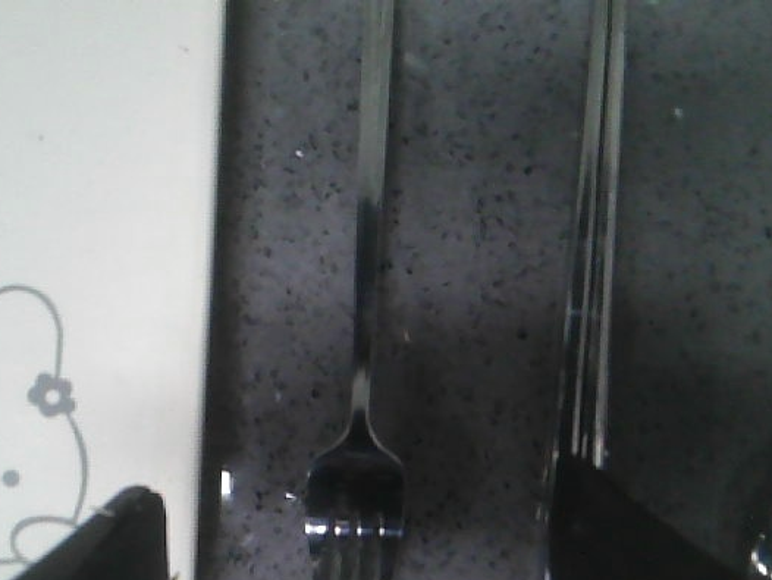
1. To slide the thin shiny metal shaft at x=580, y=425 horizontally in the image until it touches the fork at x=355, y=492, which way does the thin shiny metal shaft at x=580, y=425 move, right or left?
left
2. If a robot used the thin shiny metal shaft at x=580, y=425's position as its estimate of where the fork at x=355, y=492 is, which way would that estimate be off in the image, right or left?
right
